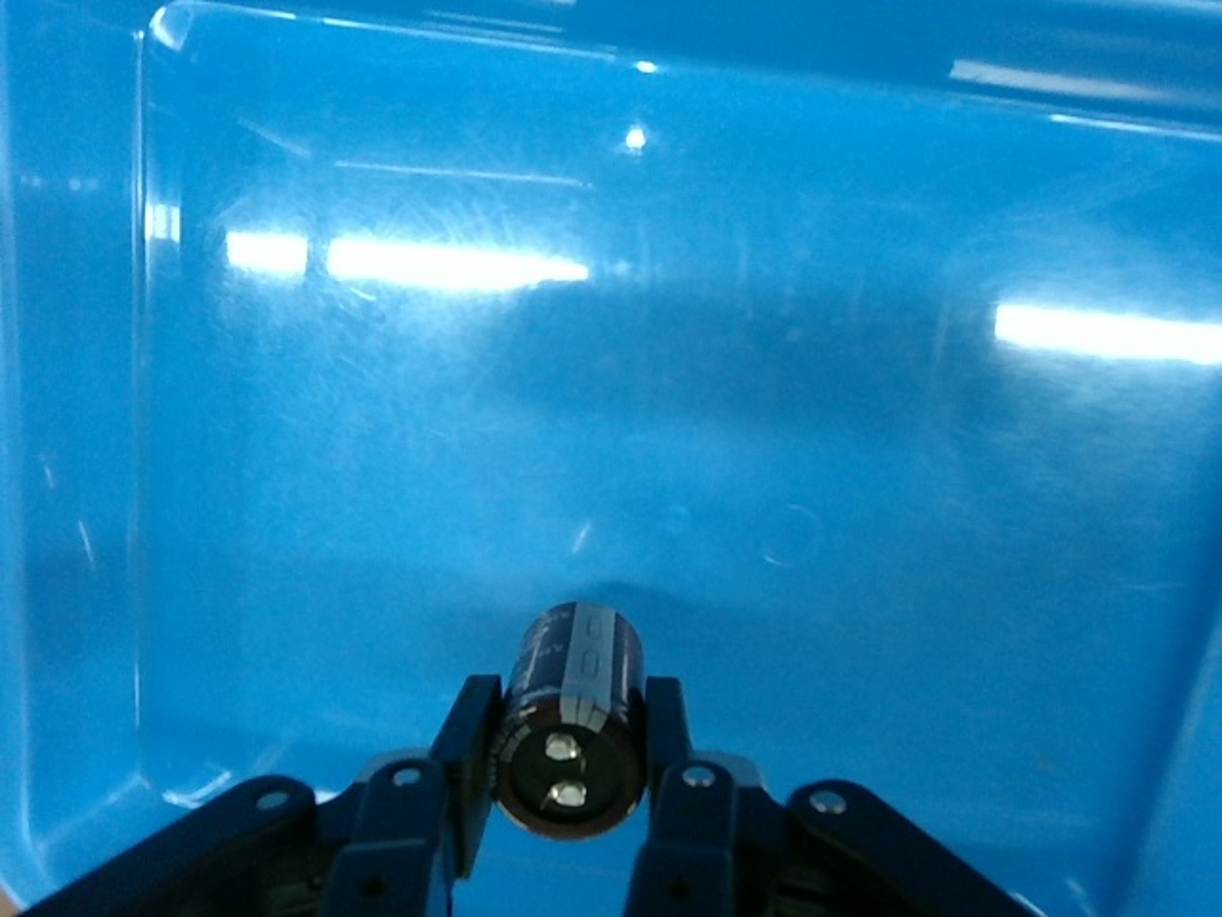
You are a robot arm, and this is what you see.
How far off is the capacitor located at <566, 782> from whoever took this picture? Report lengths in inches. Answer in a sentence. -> The range from the camera to the capacitor located at <566, 782> is 5.4 inches.
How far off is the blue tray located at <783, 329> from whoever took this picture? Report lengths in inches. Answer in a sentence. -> The range from the camera to the blue tray located at <783, 329> is 7.1 inches.
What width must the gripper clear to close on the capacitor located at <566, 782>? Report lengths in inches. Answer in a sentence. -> The real-world width of the capacitor located at <566, 782> is close to 1.0 inches.
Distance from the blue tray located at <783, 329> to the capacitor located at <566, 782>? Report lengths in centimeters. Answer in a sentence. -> Between the capacitor located at <566, 782> and the blue tray located at <783, 329>, the distance is 11.3 centimeters.
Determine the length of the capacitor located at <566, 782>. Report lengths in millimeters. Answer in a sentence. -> The real-world length of the capacitor located at <566, 782> comes to approximately 51 millimeters.
